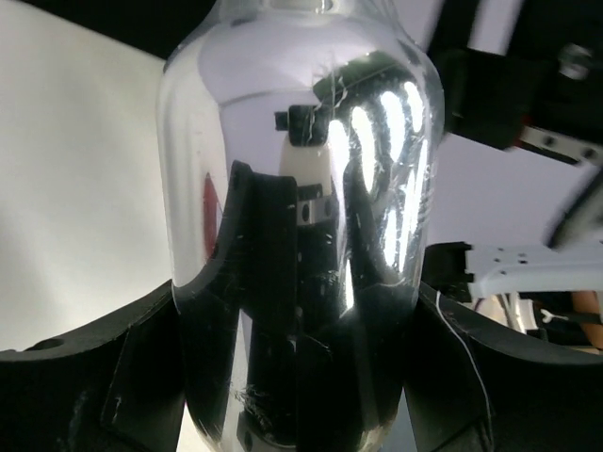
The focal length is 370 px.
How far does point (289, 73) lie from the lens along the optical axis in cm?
6.8

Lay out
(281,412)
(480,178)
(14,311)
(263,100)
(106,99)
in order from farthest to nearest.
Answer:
(480,178), (106,99), (14,311), (281,412), (263,100)

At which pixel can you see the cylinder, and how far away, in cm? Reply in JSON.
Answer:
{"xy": [301, 188], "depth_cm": 7.4}

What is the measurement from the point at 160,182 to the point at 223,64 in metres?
0.282

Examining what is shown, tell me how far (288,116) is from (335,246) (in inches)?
1.15

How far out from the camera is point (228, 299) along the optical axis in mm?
82

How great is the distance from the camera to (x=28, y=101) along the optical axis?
0.253m

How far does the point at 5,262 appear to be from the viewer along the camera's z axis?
22.4 centimetres

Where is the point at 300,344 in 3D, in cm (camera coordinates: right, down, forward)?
(-0.1, 2.6, 8.3)

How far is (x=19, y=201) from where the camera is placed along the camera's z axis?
0.776 ft

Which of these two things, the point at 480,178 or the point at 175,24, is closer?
the point at 175,24

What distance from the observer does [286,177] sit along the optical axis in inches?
2.86

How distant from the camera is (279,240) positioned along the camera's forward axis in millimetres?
78

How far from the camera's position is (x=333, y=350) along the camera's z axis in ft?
0.275

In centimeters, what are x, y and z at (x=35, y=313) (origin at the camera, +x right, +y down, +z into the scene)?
(-17.1, 5.3, 23.1)

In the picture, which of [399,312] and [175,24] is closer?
[399,312]

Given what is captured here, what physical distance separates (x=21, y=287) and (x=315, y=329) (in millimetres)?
232

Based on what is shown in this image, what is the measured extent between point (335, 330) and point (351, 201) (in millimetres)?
30
